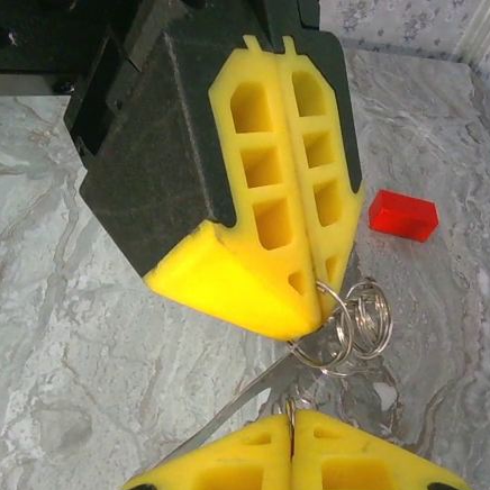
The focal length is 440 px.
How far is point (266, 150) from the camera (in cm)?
9.1
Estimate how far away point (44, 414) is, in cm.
26.2
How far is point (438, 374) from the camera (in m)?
0.354
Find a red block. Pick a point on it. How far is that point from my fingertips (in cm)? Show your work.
Where the fingertips would meet: at (291, 436), depth ≈ 9.3 cm
Red block: at (396, 214), depth ≈ 41.5 cm
Ahead = object depth - fingertip depth = 41.5 - 9.3 = 32.2 cm
Right of the fingertips ≈ 10.2 cm
Down from the fingertips ≈ -8.9 cm
Straight-line distance = √(ahead² + right² + down²) = √(32.2² + 10.2² + (-8.9)²) = 34.9 cm
